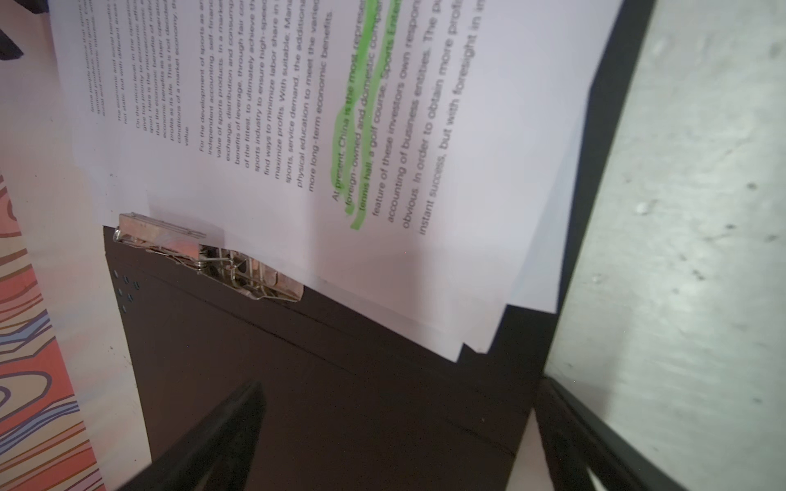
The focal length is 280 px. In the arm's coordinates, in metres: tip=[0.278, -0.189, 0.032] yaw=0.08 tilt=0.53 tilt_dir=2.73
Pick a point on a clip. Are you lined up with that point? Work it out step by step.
Clip: at (208, 255)
Spot straight below the gripper: (414, 365)
Offset right in the picture ≈ -0.122 m
Offset up in the picture ≈ 0.030 m
Picture right, in the arm's axes = (cos(yaw), sin(yaw)) = (cos(0.08), sin(0.08)) = (0.997, 0.080)
Picture up, in the arm's axes = (-sin(yaw), cos(yaw)) = (-0.080, 0.997)
Move = offset right · picture right + offset up · picture up = -0.122 · (0.997, 0.080) + 0.030 · (-0.080, 0.997) = (-0.124, 0.020) m
Target = tip + move = (0.278, -0.189) + (-0.124, 0.020) = (0.154, -0.169) m
Distance to move = √((-0.124)² + 0.020²) = 0.126 m
Lined up (within 0.02 m)? 0.126 ≥ 0.02, so no
